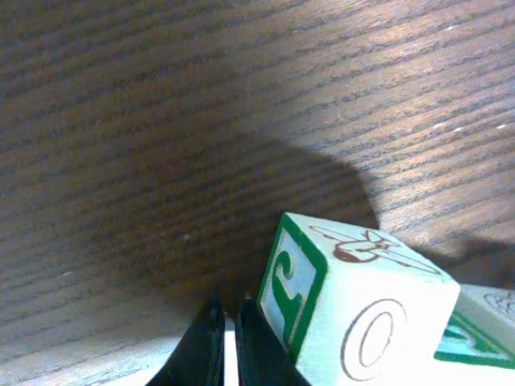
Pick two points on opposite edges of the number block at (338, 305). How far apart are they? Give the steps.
Physical size ≈ 4.2 cm
Edge pixels: (262, 283), (441, 335)
Apparent size = √((441 - 262)² + (335 - 283)²) = 186 px
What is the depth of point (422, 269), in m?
0.075
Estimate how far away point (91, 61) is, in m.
0.076
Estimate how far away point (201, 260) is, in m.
0.092
